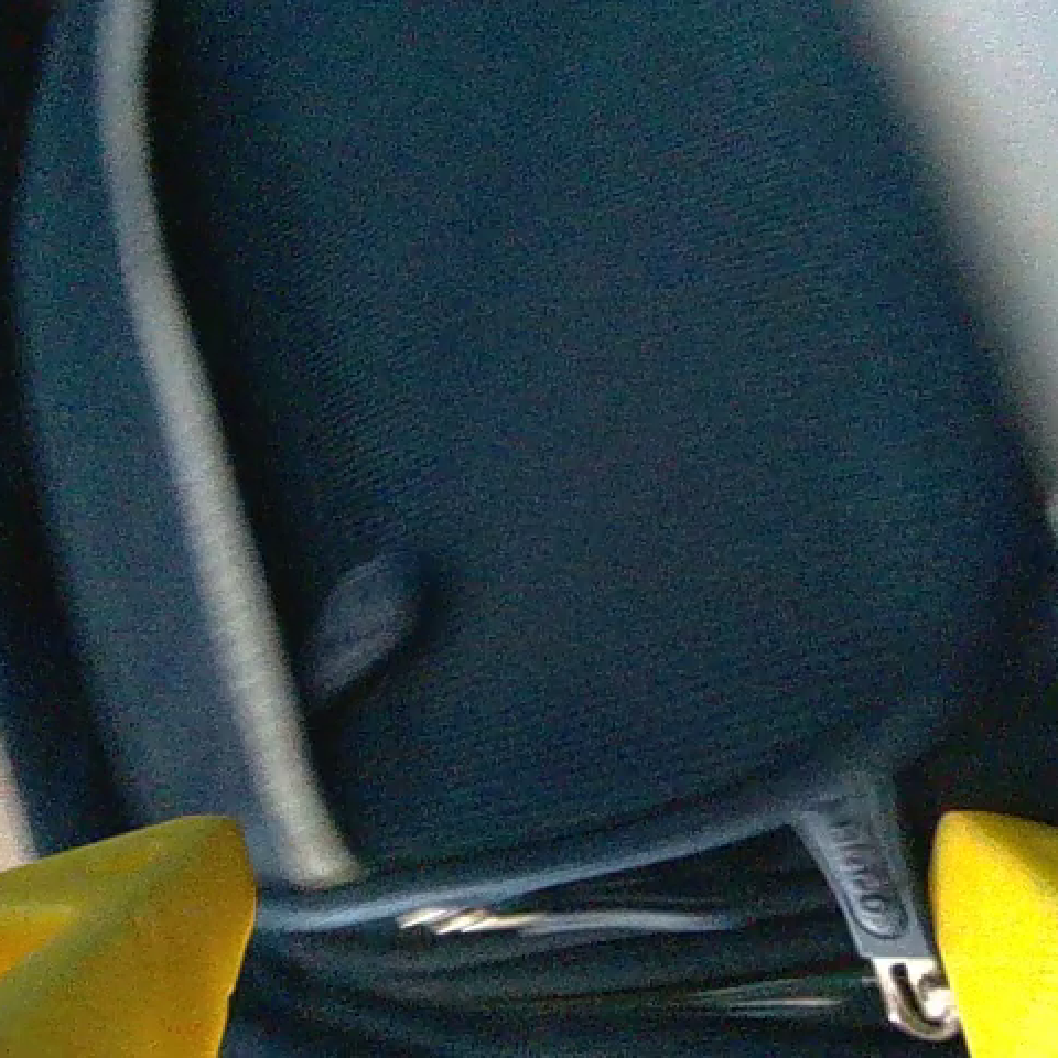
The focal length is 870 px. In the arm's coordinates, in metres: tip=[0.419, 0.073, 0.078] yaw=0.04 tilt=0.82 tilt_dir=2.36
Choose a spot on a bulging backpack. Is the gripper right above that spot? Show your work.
Bulging backpack: pixel (594, 397)
Spot straight below the gripper: (596, 855)
Gap right in the image ≈ -0.002 m
Gap up in the image ≈ 0.053 m
Image right, in the arm's axes = (cos(yaw), sin(yaw)) = (cos(0.04), sin(0.04)) = (0.999, 0.040)
Image up, in the arm's axes = (-sin(yaw), cos(yaw)) = (-0.040, 0.999)
Move = gap right × image right + gap up × image up = -0.002 × (0.999, 0.040) + 0.053 × (-0.040, 0.999) = (-0.004, 0.053) m
New position = tip + move = (0.419, 0.073) + (-0.004, 0.053) = (0.415, 0.126) m
Distance to move = √((-0.004)² + 0.053²) = 0.053 m
Lined up (within 0.02 m)? 0.053 ≥ 0.02, so no
